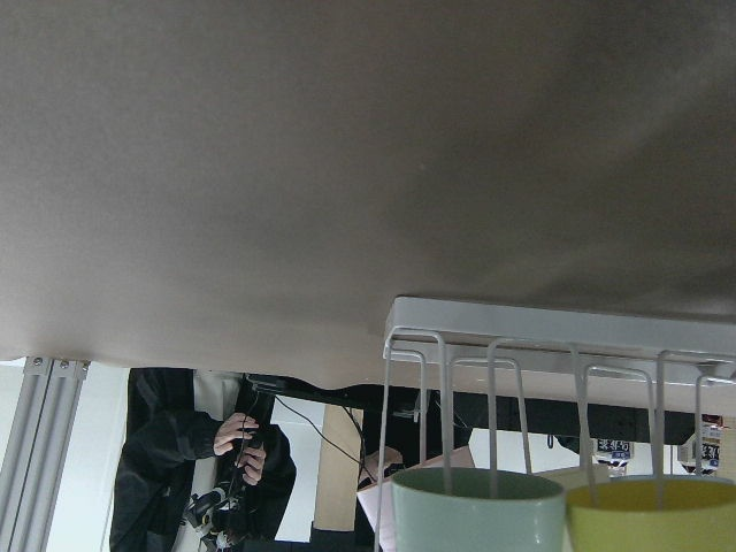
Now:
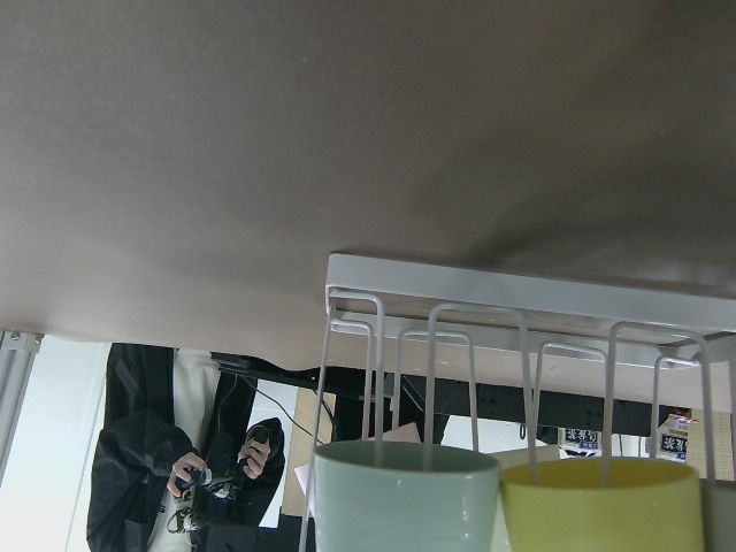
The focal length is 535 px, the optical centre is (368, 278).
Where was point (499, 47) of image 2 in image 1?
[588, 156]
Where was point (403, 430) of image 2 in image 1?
[459, 453]
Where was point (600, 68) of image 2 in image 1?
[673, 168]
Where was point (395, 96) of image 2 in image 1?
[489, 187]
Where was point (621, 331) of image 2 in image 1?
[661, 353]
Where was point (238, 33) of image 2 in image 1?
[366, 149]
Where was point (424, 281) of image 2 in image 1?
[484, 319]
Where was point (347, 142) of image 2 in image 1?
[437, 217]
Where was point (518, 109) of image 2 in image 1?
[595, 195]
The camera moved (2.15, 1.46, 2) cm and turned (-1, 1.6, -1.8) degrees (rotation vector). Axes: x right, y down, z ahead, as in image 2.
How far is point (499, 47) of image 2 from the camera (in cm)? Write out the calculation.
Same point in image 1: (588, 156)
Lens distortion: small
With the camera's turn undone = (588, 156) rotated by (1, -1.6, 1.8) degrees = (575, 154)
Parallax in y = 154 - 47 = 107 px
Pixels from centre = 154 - 278 = -124 px
Depth = (focal length × move down - pixels from centre × move ahead) / parallax = (535 × 1.46 - (-124) × 2) / 107 = (781.1 - (-248)) / 107 = 1029.1 / 107 = 9.6 cm
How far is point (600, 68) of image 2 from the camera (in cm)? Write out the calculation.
Same point in image 1: (673, 168)
Lens distortion: small
With the camera's turn undone = (673, 168) rotated by (1, -1.6, 1.8) degrees = (658, 169)
Parallax in y = 169 - 68 = 101 px
Pixels from centre = 169 - 278 = -109 px
Depth = (focal length × move down - pixels from centre × move ahead) / parallax = (535 × 1.46 - (-109) × 2) / 101 = (781.1 - (-218)) / 101 = 999.1 / 101 = 9.9 cm
